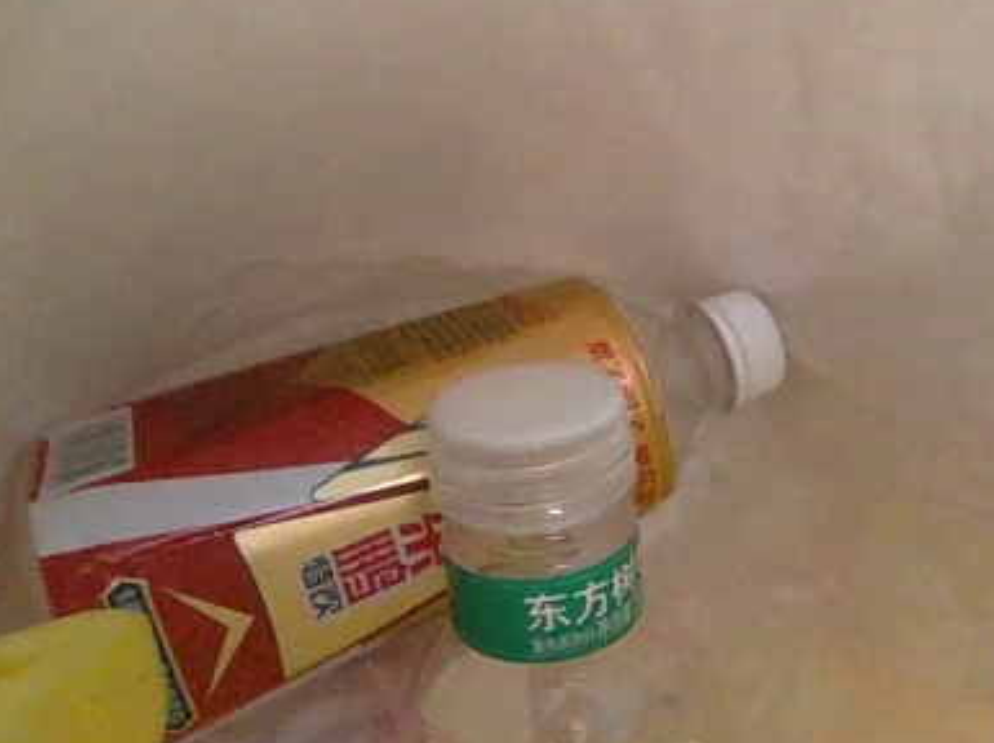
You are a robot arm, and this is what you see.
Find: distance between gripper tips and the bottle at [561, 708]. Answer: 121 millimetres
